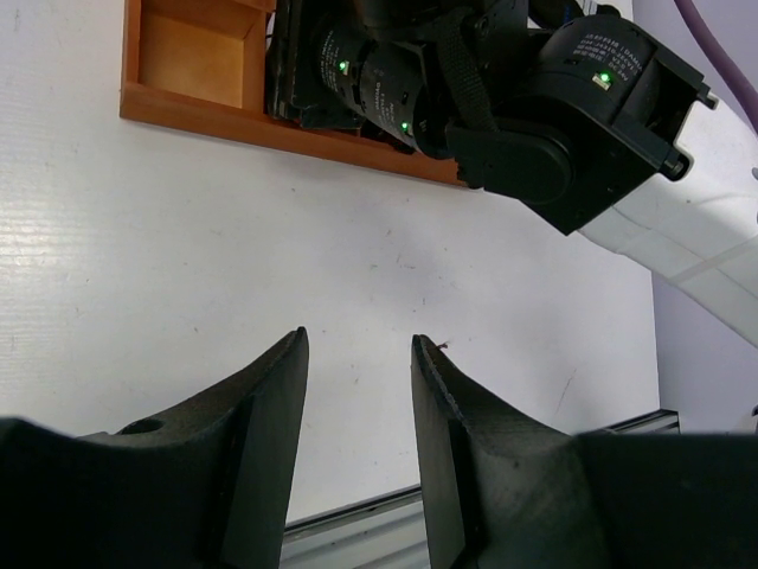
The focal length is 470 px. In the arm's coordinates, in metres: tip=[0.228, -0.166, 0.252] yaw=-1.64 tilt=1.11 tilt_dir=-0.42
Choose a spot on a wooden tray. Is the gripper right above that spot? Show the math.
Wooden tray: at (193, 74)
Spot straight below the gripper: (187, 338)
Gap right in the image ≈ -0.009 m
Gap up in the image ≈ 0.206 m
Image right, in the arm's axes = (cos(yaw), sin(yaw)) = (cos(-1.64), sin(-1.64)) = (-0.069, -0.998)
Image up, in the arm's axes = (-sin(yaw), cos(yaw)) = (0.998, -0.069)
Move = gap right × image right + gap up × image up = -0.009 × (-0.069, -0.998) + 0.206 × (0.998, -0.069) = (0.206, -0.005) m
Goal = tip + move = (0.228, -0.166) + (0.206, -0.005) = (0.434, -0.171) m
Length of the move = √(0.206² + (-0.005)²) = 0.206 m
Lined up (within 0.02 m)? 0.206 ≥ 0.02, so no
